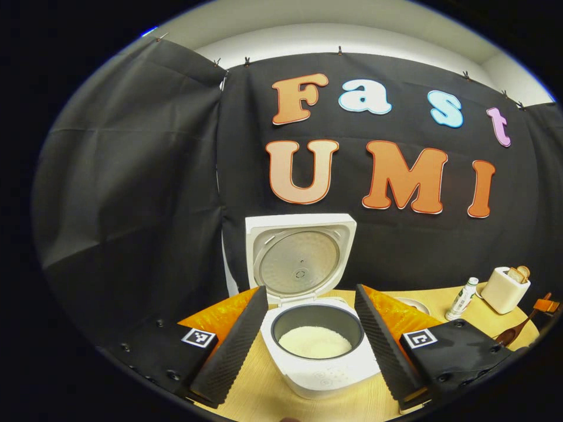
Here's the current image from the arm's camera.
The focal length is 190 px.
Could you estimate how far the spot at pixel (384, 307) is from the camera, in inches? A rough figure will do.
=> I'd estimate 4 inches.
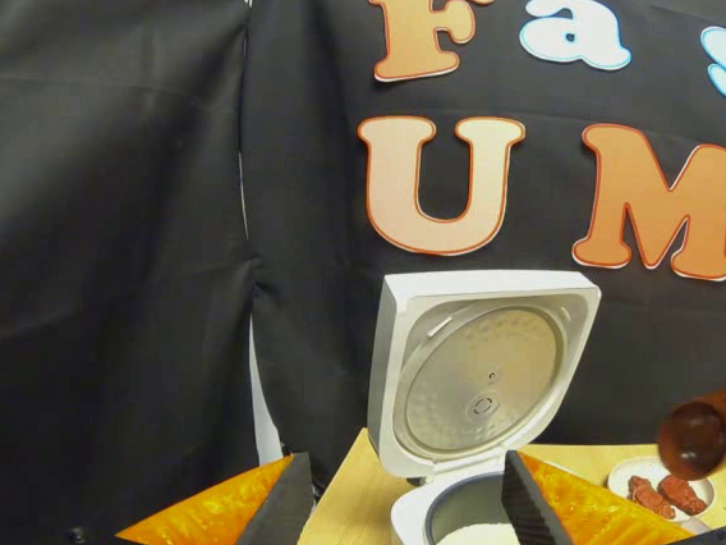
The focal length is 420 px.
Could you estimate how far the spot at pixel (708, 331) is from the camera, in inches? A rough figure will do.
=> I'd estimate 23 inches.
